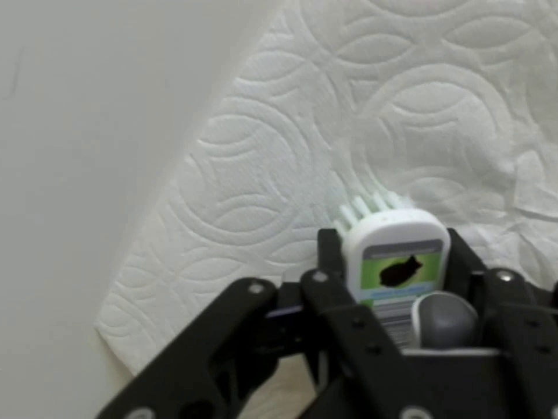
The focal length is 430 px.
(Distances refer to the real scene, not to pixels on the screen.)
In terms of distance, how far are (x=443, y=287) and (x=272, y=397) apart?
9.7 centimetres

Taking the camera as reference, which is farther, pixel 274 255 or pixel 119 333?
pixel 119 333

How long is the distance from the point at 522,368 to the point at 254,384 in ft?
0.220

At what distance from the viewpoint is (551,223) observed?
148mm

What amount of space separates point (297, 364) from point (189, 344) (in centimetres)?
10.4

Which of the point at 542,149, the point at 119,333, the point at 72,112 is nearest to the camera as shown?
the point at 542,149

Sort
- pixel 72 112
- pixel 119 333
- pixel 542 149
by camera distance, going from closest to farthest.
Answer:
pixel 542 149 → pixel 72 112 → pixel 119 333

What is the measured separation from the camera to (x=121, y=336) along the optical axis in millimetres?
198

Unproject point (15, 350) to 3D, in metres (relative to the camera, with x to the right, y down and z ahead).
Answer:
(-0.131, 0.070, 0.222)

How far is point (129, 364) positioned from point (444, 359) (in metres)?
0.159

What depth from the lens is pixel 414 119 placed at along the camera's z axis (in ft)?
0.493

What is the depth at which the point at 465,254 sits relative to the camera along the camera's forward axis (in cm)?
13.9

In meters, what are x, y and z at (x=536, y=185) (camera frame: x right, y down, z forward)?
(0.093, -0.009, 0.148)

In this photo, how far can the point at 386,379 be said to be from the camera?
0.248ft

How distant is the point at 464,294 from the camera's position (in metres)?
0.133

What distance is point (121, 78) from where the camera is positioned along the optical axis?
0.162m

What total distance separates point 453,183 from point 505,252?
3.3 cm

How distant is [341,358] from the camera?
0.282ft

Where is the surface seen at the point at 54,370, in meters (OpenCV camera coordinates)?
(-0.113, 0.082, 0.225)

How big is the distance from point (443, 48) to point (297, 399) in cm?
16.0

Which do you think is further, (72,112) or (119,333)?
(119,333)

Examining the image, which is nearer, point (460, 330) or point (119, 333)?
point (460, 330)

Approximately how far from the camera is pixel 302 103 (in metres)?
0.155
